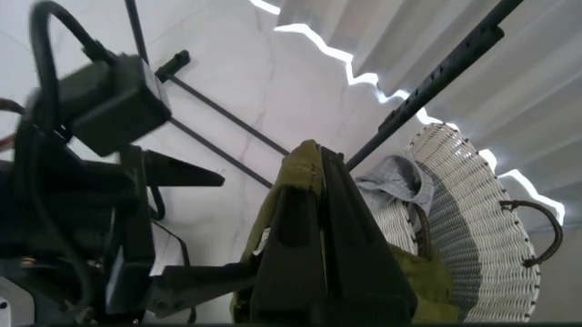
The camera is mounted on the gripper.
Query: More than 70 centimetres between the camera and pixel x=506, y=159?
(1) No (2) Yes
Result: 2
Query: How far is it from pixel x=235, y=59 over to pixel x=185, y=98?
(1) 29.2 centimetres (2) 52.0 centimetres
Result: 1
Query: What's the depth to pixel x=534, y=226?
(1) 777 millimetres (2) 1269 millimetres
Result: 2
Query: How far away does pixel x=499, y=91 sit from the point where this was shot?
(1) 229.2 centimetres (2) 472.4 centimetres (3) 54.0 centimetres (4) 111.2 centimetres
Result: 4
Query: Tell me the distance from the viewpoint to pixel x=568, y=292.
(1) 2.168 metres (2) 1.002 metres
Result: 2
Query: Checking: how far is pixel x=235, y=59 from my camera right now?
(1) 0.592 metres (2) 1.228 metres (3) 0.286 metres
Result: 2
